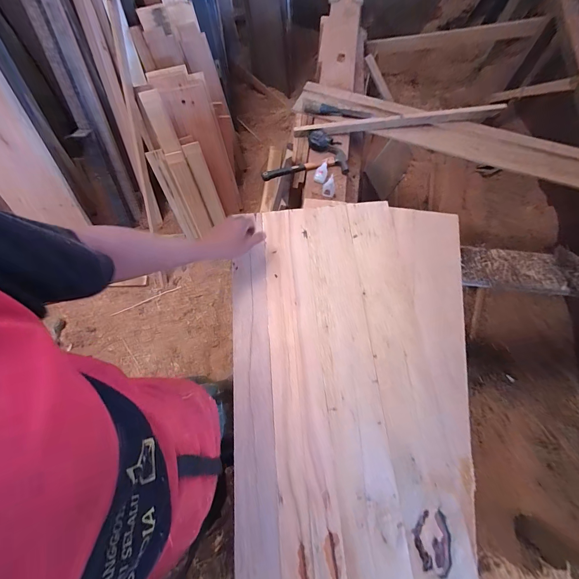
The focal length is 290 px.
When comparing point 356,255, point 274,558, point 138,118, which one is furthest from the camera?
point 138,118

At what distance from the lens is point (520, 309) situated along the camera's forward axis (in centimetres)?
135.4

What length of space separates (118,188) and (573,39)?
99.56 inches

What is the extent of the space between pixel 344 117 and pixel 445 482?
1.131m

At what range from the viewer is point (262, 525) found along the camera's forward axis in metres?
0.517

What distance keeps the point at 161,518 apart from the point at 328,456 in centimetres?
33.7

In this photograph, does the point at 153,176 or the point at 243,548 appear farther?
the point at 153,176

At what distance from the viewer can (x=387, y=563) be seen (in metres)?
0.498

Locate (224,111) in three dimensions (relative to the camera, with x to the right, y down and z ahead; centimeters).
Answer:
(-33.1, -91.0, 149.8)

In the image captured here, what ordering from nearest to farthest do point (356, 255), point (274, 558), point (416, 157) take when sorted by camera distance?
point (274, 558) < point (356, 255) < point (416, 157)

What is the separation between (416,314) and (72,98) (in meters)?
1.704

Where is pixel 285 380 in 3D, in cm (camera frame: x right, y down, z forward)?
(-0.9, 18.8, 60.2)

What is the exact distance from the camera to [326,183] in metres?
0.885

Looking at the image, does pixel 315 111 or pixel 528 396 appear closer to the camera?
pixel 315 111

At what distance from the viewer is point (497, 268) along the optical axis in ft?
2.538

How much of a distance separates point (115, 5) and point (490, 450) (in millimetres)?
2436

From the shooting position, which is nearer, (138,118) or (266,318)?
(266,318)

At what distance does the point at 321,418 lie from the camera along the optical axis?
1.893 feet

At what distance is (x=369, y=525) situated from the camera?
0.514 m

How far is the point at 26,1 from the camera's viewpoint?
3.835 feet

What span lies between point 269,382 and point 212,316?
104.5 cm

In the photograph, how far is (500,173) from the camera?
1842mm

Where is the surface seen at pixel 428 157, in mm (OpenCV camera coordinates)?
(750, -714, 1584)
